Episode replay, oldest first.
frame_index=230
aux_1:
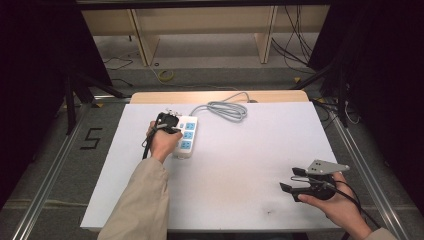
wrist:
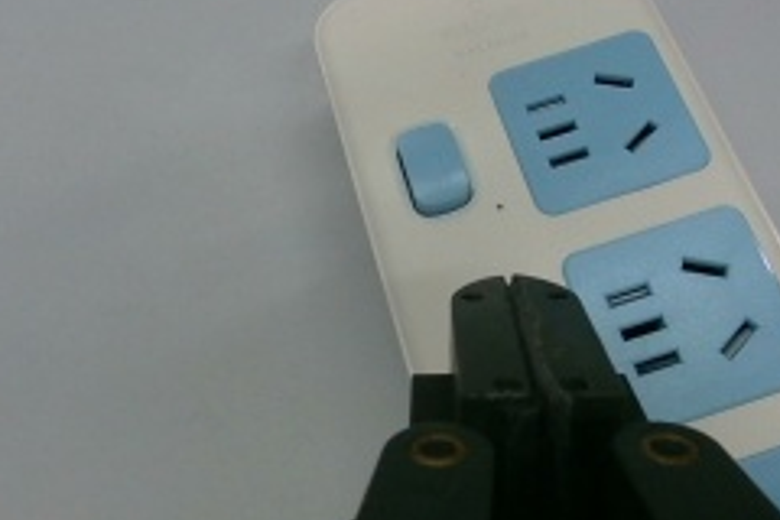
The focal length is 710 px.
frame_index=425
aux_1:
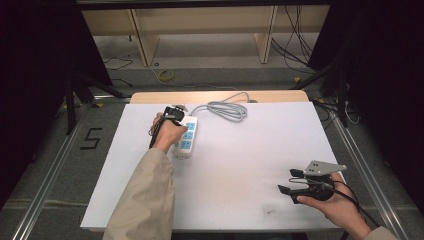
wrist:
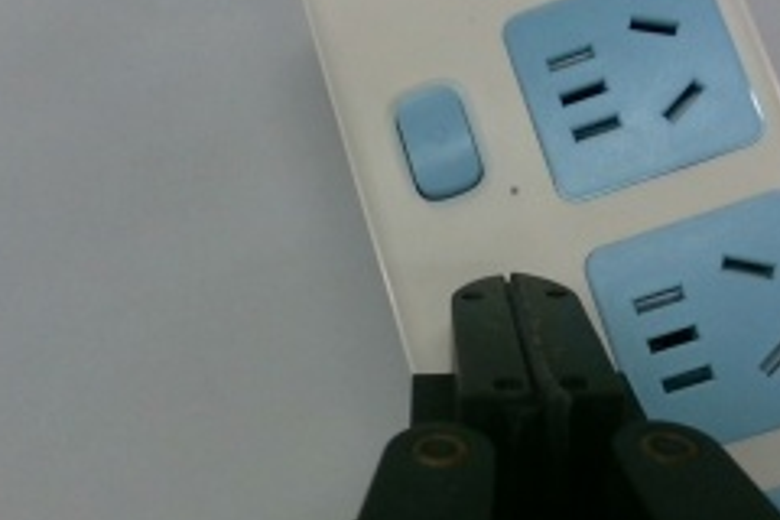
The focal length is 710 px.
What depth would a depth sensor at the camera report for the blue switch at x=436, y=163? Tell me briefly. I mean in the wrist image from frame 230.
The blue switch at x=436, y=163 sits 134 mm from the camera.
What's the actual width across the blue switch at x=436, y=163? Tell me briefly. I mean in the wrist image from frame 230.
The blue switch at x=436, y=163 is roughly 12 mm across.
